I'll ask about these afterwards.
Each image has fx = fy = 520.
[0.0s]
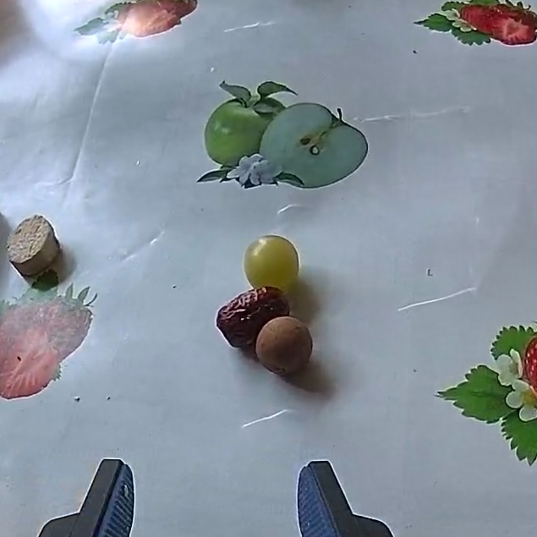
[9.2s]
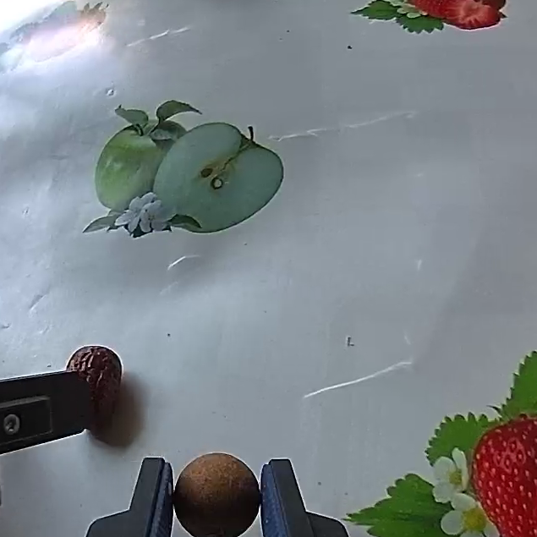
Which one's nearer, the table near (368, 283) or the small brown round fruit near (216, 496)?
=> The small brown round fruit.
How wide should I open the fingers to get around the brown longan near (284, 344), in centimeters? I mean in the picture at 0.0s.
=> About 2.1 cm.
